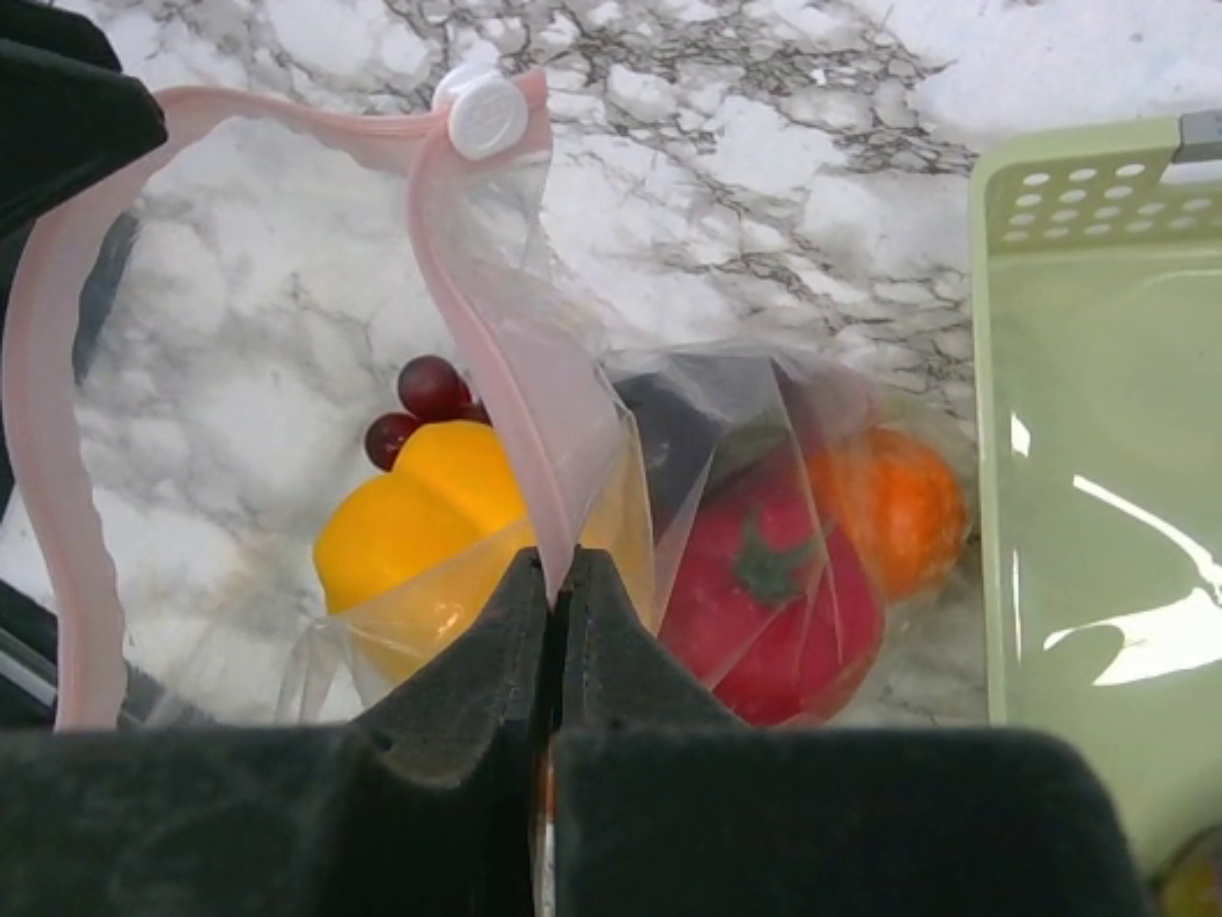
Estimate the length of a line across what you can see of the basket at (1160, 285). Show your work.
Actual size ≈ 26.6 cm
Edge pixels: (1156, 121), (1156, 867)
Size in the image = 867 − 121 = 746 px
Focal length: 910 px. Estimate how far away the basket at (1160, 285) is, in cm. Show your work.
Depth = focal length × actual size ÷ size in the image = 910 × 26.6 ÷ 746 = 32.4 cm
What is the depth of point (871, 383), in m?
0.38
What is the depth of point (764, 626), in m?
0.25
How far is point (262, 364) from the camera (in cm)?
47.1
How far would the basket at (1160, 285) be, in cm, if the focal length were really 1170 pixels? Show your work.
Depth = focal length × actual size ÷ size in the image = 1170 × 26.6 ÷ 746 = 41.7 cm
